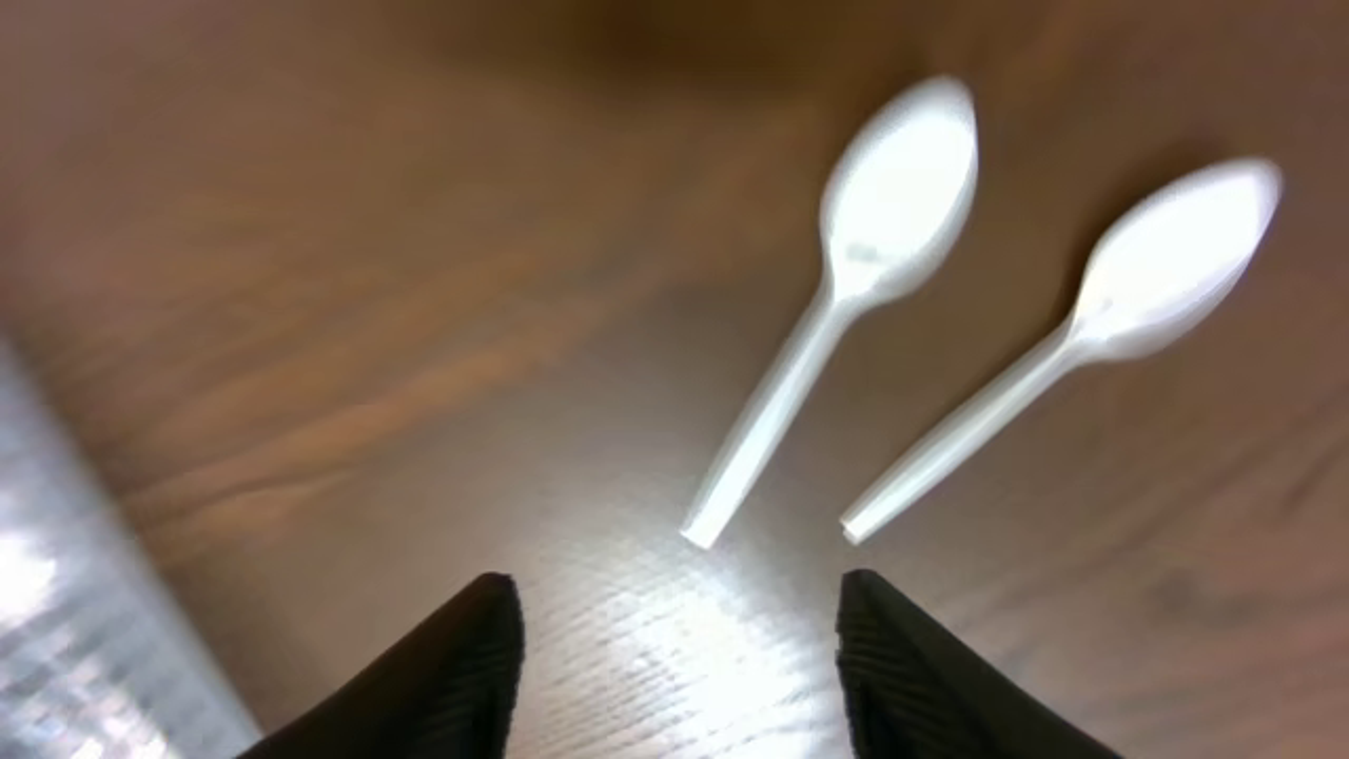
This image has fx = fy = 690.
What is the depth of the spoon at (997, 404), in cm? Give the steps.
Real span ≈ 18.6 cm
Edges: (845, 532), (1277, 171)
Apparent span = √((1277 − 845)² + (532 − 171)²) = 563 px
Distance = focal length × real span / apparent span = 690 × 18.6 / 563 = 22.8 cm
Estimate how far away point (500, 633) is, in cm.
9.6
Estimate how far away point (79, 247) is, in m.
0.234
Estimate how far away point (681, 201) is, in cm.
22.9
